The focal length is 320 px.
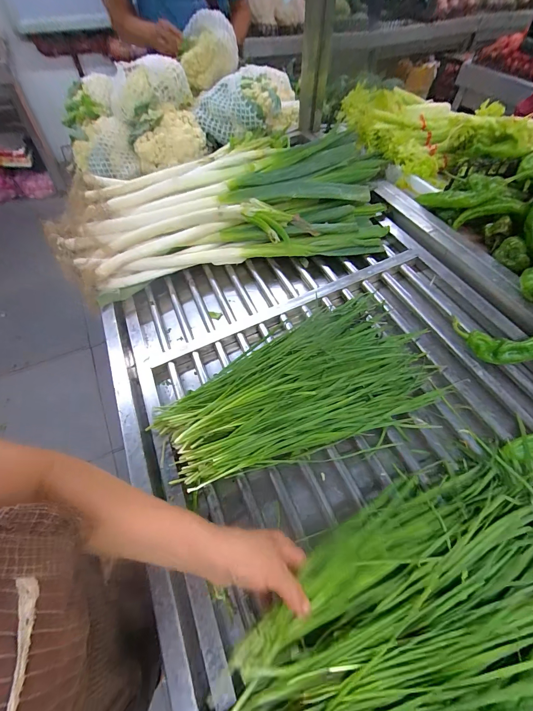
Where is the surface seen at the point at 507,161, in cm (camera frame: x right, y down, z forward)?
(59.5, -47.9, 77.9)

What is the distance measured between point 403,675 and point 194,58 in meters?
1.595

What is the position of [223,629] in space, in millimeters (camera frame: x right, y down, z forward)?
(-53, 335, 385)

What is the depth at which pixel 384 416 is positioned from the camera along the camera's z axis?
1.557 feet

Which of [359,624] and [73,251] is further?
[73,251]

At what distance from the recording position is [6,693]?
6.67 inches

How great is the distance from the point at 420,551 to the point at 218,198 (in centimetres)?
71.5

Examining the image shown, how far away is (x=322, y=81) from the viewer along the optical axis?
3.363 feet

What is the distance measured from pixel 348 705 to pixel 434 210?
0.854 meters

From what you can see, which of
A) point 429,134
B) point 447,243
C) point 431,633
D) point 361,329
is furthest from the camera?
point 429,134

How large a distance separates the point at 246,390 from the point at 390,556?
0.268m

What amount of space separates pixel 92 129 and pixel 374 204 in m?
0.948

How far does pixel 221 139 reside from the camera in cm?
100.9

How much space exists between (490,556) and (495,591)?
0.031 meters

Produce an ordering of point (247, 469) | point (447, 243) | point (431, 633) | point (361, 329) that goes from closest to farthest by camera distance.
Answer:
point (431, 633), point (247, 469), point (361, 329), point (447, 243)

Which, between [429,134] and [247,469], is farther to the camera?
[429,134]

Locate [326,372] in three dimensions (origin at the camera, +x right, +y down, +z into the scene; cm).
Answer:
(9.4, 2.6, 49.6)

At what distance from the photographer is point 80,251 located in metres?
0.718

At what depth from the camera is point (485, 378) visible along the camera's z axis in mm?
514

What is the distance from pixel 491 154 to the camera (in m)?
0.784

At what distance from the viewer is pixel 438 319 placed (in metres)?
0.587

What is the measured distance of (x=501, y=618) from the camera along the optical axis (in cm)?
31.0

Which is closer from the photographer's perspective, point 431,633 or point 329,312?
point 431,633
